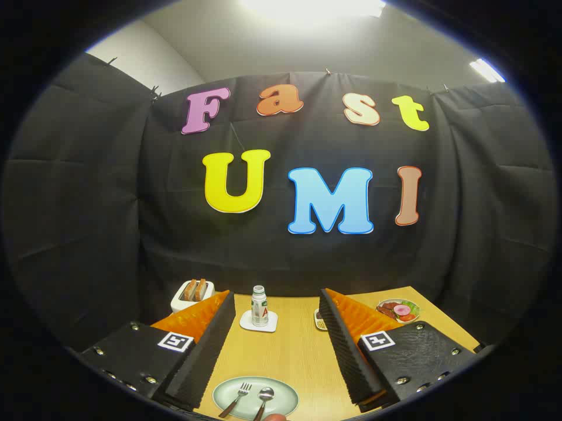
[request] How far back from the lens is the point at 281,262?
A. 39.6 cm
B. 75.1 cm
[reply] B
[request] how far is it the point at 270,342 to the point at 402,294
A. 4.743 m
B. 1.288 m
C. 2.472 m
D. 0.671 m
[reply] D
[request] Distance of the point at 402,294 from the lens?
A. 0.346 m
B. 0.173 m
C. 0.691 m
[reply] C
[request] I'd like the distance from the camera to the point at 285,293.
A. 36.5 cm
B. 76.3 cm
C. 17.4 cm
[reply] B
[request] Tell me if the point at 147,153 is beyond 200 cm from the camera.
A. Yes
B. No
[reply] B
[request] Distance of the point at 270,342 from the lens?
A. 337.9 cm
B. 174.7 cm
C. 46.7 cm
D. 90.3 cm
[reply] C
